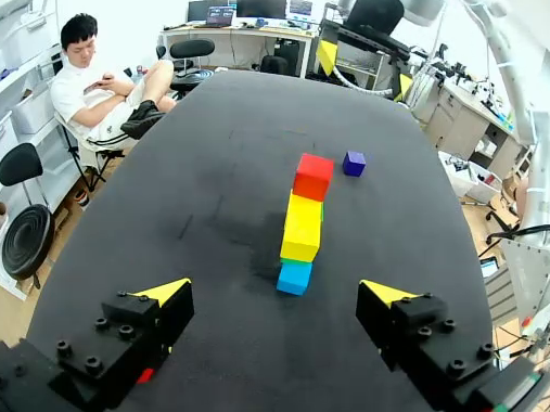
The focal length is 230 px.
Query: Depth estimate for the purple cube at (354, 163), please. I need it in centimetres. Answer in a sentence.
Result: From the lens, the purple cube at (354, 163) is about 36.5 centimetres away.
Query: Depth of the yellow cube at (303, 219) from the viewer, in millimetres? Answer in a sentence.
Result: The yellow cube at (303, 219) has a depth from the camera of 203 millimetres.
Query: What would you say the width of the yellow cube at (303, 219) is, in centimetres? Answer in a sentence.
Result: To fit around the yellow cube at (303, 219), the fingers should spread 3.1 centimetres.
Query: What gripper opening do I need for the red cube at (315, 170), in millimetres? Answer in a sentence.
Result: The red cube at (315, 170) is approximately 31 millimetres in width.
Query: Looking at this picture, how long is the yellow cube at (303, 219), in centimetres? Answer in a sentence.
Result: A ruler laid along the yellow cube at (303, 219) would read about 5.9 centimetres.
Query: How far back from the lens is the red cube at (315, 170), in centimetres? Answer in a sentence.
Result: The red cube at (315, 170) appears at a camera distance of 20.4 centimetres.
